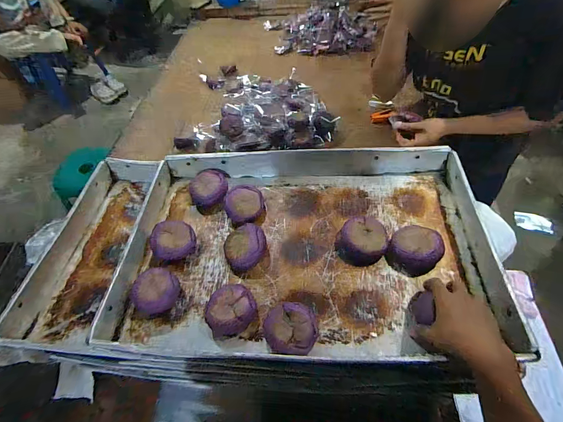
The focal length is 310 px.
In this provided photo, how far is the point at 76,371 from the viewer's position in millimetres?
602

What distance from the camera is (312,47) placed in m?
1.50

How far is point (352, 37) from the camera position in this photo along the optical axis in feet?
4.92

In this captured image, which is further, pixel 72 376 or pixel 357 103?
pixel 357 103

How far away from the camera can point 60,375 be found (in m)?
0.59

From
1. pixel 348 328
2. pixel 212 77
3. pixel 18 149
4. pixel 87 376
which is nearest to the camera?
pixel 348 328

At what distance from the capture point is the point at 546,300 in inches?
68.53

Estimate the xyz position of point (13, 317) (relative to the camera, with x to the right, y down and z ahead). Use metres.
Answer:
(-0.418, 0.166, 0.485)

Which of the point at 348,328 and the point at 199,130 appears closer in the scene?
the point at 348,328

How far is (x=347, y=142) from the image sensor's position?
1.15 m

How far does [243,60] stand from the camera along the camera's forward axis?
151.5 cm

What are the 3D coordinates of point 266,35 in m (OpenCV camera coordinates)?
(-0.076, -0.912, 1.618)

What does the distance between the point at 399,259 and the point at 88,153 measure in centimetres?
145.9

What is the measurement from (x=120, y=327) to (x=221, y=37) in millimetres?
1567

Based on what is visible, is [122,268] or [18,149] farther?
[18,149]

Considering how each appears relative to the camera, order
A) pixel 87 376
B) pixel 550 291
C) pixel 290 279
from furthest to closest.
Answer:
1. pixel 550 291
2. pixel 87 376
3. pixel 290 279

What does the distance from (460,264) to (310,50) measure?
4.274ft

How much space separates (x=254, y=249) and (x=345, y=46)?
51.43 inches

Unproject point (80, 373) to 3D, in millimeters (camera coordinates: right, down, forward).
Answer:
(-390, 315, 602)

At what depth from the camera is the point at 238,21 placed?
1.73m

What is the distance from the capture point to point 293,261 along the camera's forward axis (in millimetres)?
570

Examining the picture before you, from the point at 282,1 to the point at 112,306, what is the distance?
6.327 feet

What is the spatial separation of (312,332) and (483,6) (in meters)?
0.78
